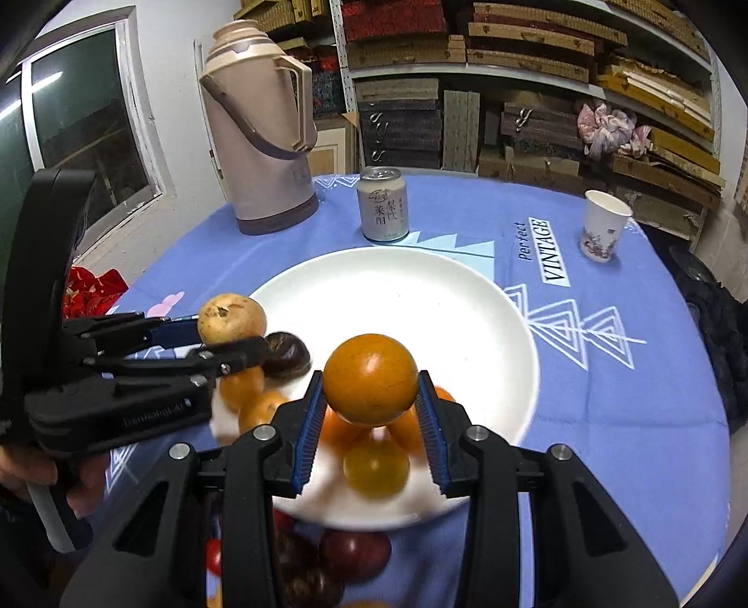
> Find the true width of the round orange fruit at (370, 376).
3.7 cm.
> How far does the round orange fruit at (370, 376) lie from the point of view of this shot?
10.2 cm.
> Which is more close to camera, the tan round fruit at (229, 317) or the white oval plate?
The tan round fruit.
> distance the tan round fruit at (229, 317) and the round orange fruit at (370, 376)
10.4 cm.
